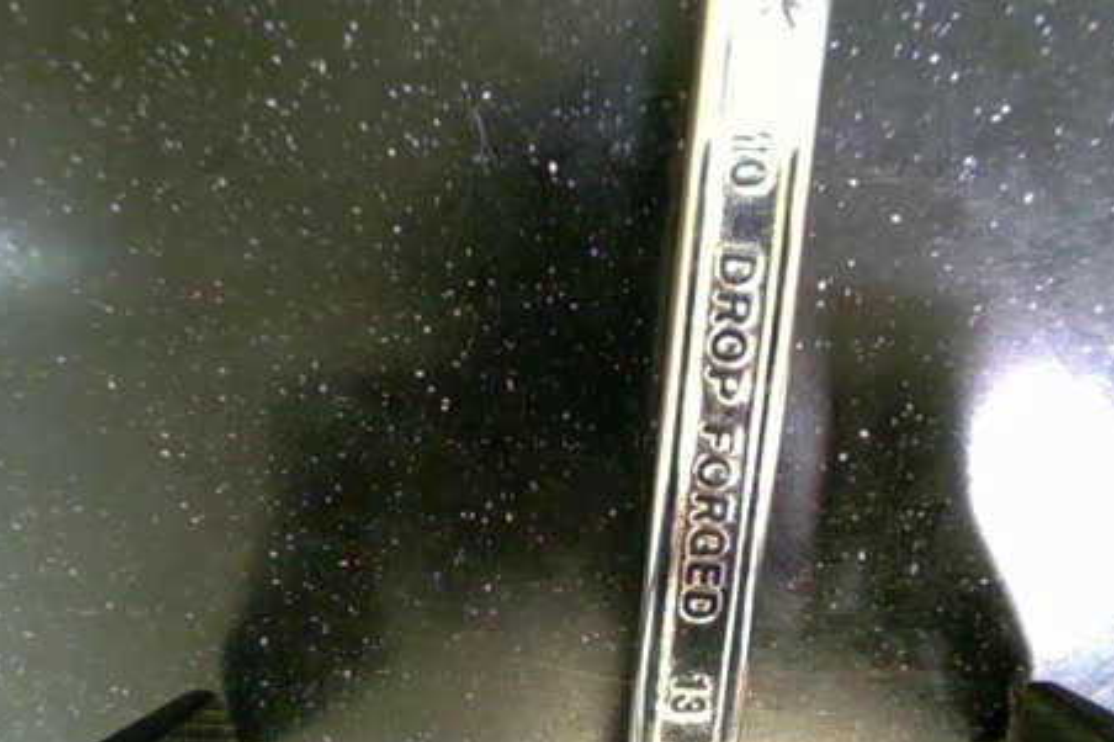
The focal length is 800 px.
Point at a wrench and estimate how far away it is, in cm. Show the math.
Location: (720, 422)
Edges: (661, 437), (777, 449)
Size in the image = sqrt((777 - 661)**2 + (449 - 437)**2) = 117 px
Real size ~ 1.3 cm
Depth = focal length * real size / size in the image = 800 * 1.3 / 117 = 8.9 cm
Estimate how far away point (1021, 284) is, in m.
0.081
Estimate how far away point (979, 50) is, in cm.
7.5
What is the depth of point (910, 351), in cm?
8.3
